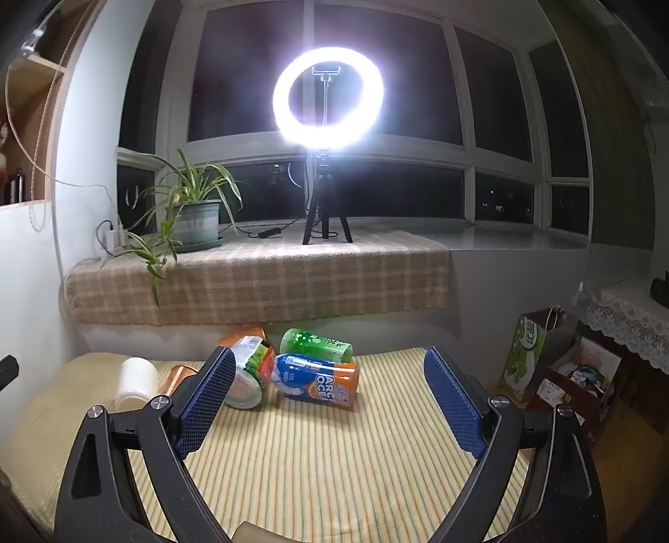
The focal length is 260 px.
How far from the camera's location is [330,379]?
12.80 inches

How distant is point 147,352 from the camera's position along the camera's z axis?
0.459m

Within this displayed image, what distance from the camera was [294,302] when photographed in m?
0.471

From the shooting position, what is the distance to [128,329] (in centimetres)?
44.4

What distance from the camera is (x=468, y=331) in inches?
21.90

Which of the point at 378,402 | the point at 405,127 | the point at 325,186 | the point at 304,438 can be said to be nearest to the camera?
the point at 304,438

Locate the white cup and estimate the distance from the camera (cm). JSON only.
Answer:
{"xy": [136, 382], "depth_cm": 26.1}

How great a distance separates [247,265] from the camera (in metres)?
0.442

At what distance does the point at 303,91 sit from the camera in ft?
3.238

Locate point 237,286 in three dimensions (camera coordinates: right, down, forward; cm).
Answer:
(-16.8, 1.7, 44.7)

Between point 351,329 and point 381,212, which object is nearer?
point 351,329

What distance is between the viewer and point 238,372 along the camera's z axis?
306 millimetres

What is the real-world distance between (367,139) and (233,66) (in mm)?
825

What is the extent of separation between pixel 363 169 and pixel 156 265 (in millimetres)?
1070

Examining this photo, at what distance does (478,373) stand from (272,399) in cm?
58.0

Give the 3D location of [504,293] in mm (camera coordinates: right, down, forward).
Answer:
(442, 40, 540)

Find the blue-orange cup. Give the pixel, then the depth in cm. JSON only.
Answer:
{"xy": [318, 377], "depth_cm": 33.0}

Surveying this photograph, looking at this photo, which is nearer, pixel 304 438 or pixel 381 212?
pixel 304 438

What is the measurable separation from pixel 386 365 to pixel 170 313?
43.0 cm
